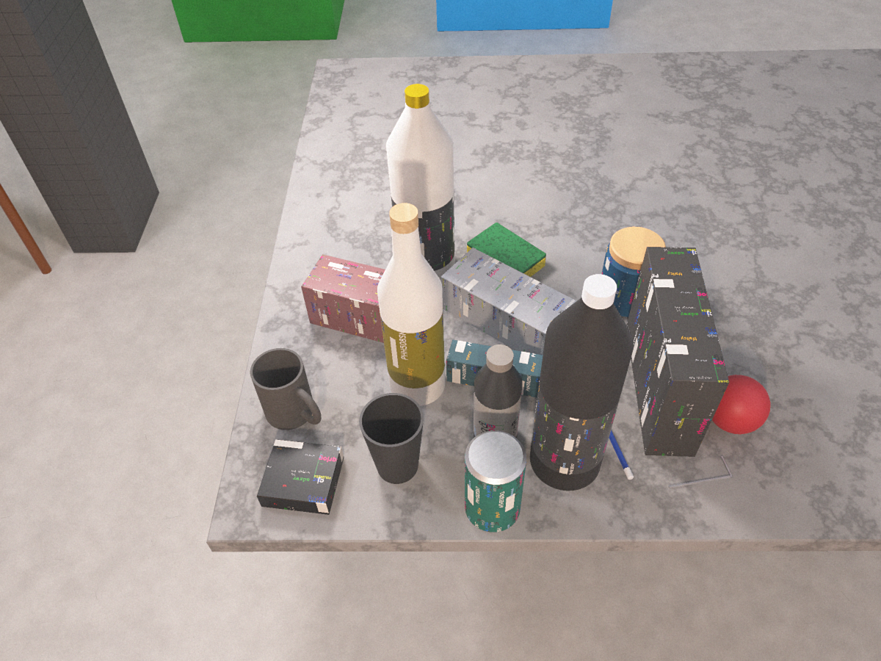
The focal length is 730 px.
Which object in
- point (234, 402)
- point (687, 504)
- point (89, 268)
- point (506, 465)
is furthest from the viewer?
point (89, 268)

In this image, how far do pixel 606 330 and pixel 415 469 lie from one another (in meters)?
0.324

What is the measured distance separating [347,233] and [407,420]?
0.427 meters

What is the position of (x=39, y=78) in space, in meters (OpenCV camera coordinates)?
(-0.933, -0.587, 1.703)

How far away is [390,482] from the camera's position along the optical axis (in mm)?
896

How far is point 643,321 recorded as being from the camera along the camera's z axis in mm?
941

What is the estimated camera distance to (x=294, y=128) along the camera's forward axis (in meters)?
2.517

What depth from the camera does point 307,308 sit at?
1046 mm

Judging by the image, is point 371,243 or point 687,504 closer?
point 687,504

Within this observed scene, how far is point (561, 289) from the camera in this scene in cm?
110.3

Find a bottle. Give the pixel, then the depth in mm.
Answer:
(580, 387), 727 mm

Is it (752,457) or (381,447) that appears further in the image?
(752,457)

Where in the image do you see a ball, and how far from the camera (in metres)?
(742, 406), 0.881 metres

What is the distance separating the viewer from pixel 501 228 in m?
1.156

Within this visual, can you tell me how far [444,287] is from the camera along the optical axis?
3.425ft

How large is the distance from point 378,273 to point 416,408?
0.251 m

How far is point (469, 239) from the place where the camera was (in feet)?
3.875

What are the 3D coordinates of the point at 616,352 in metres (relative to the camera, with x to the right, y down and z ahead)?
(0.170, 0.021, 0.706)

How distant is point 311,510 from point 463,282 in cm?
37.0
